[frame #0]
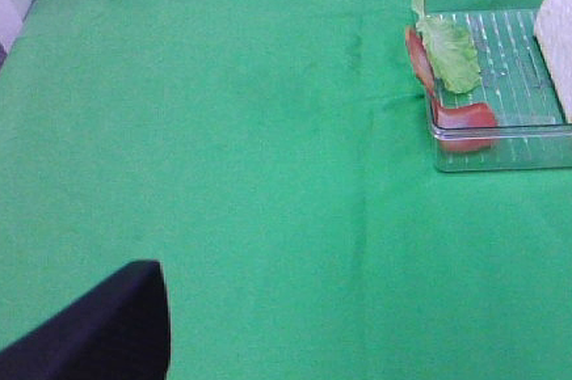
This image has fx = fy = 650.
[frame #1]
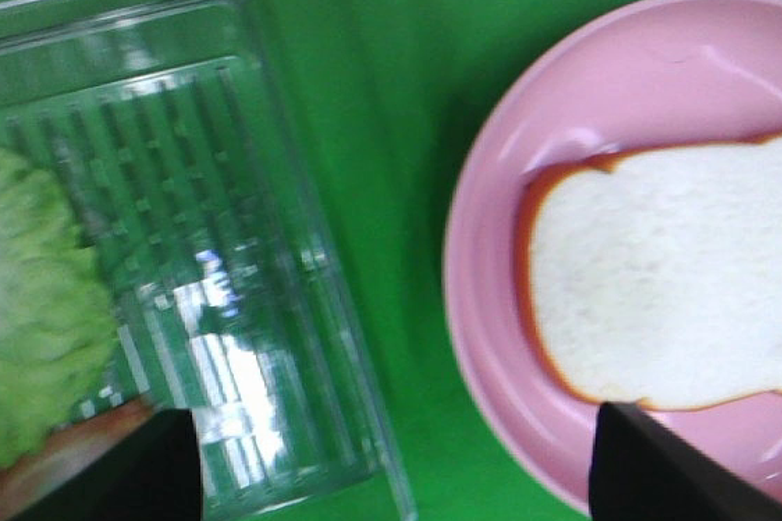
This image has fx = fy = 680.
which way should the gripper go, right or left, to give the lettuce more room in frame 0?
Left
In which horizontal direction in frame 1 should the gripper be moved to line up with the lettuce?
Left
